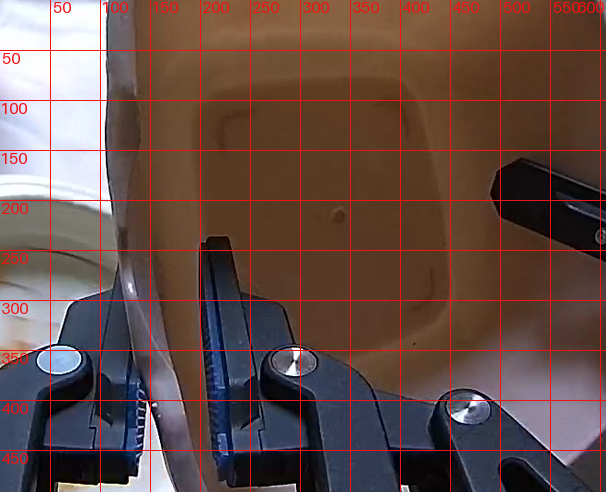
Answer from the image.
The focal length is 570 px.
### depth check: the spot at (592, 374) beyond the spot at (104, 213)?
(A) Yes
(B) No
B

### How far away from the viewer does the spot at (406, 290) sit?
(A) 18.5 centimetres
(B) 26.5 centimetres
A

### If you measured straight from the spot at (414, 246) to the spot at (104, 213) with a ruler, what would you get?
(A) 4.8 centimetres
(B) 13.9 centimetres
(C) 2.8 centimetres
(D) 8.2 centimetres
B

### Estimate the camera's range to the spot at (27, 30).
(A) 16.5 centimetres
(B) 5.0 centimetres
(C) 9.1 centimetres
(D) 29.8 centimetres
D

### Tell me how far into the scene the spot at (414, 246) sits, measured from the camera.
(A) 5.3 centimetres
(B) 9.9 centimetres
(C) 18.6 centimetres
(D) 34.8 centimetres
C

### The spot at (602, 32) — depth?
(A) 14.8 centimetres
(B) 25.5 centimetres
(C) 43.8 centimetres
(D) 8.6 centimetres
A

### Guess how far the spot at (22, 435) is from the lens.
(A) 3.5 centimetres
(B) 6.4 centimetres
B

